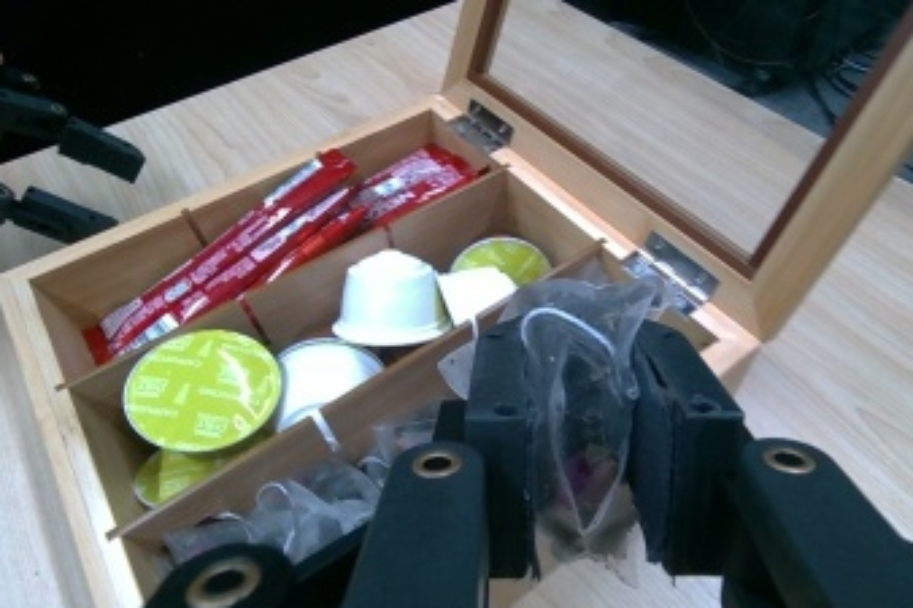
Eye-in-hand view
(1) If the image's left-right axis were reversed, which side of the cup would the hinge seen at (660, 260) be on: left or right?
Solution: left
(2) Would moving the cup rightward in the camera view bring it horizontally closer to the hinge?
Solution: yes
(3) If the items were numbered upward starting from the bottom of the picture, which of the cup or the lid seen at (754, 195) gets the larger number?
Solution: the lid
